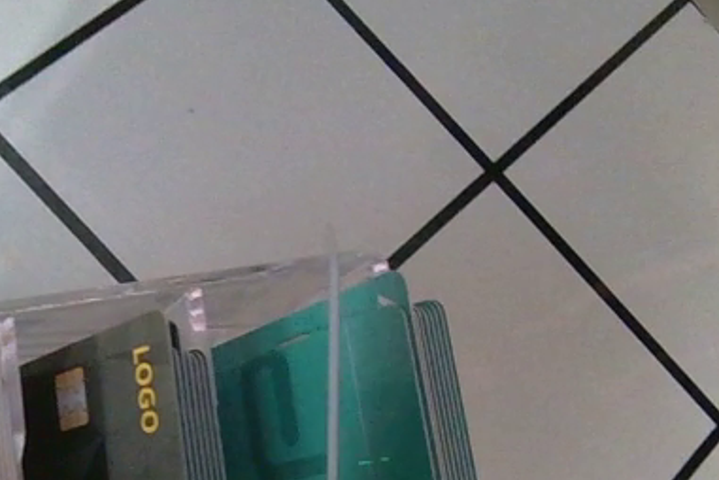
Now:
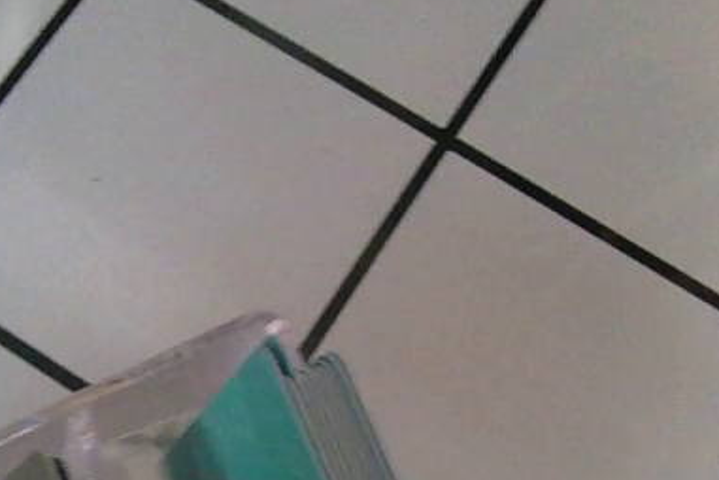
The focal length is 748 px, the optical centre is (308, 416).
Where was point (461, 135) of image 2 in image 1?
[507, 172]
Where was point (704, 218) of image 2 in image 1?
[677, 299]
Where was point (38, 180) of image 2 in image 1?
[138, 94]
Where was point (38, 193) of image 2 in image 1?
[135, 106]
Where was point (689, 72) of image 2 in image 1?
[692, 180]
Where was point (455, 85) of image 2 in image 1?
[511, 130]
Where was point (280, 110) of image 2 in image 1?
[363, 103]
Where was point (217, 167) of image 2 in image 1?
[299, 133]
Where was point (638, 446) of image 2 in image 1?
[585, 467]
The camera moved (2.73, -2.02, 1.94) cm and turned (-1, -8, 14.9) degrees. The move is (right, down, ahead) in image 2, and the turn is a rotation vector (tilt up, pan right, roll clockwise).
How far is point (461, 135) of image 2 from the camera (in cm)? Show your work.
In image 1: (507, 172)
Lens distortion: small
With the camera's turn undone = (507, 172) rotated by (1, 8, -14.9) degrees = (548, 88)
Parallax in x = 548 − 461 = 87 px
Pixels from centre = 548 − 308 = 240 px
Depth = (focal length × move right − pixels from centre × move ahead) ÷ parallax = (748 × 2.73 − 240 × 1.94) ÷ 87 = (2042.04 − 465.6) ÷ 87 = 1576.44 ÷ 87 = 18.1 cm
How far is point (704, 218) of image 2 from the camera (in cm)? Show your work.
In image 1: (677, 299)
Lens distortion: small
With the camera's turn undone = (677, 299) rotated by (1, 8, -14.9) degrees = (768, 163)
Parallax in x = 768 − 704 = 64 px
Pixels from centre = 768 − 308 = 460 px
Depth = (focal length × move right − pixels from centre × move ahead) ÷ parallax = (748 × 2.73 − 460 × 1.94) ÷ 64 = (2042.04 − 892.4) ÷ 64 = 1149.64 ÷ 64 = 18.0 cm
